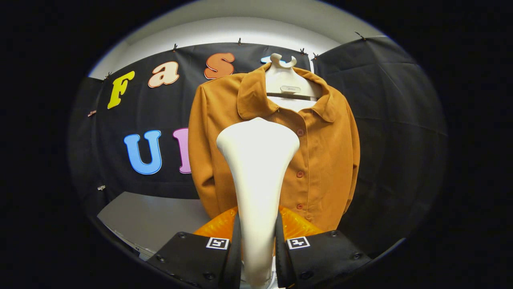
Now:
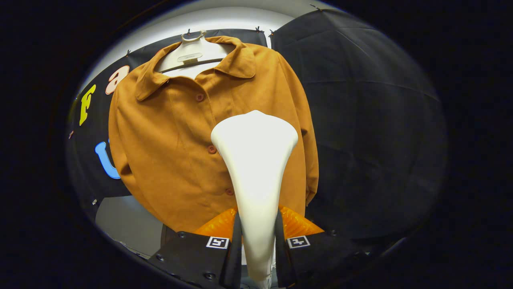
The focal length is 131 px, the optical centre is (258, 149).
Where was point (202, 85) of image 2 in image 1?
[305, 123]
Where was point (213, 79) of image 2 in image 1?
[310, 119]
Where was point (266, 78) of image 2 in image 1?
[340, 123]
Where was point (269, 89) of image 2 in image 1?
[341, 133]
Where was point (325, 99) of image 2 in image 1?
[361, 133]
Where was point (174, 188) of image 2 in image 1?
hidden
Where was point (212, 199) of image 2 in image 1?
hidden
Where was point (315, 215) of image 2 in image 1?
hidden
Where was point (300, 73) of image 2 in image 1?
hidden
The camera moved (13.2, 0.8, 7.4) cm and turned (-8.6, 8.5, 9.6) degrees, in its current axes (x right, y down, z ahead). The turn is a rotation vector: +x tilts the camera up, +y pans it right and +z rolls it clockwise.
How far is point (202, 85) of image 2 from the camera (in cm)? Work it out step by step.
Match in image 1: (305, 123)
Lens distortion: too large to triangulate
Estimated depth ≈ 17.9 cm
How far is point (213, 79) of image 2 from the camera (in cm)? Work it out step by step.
Match in image 1: (310, 119)
Lens distortion: too large to triangulate
Estimated depth ≈ 18.4 cm
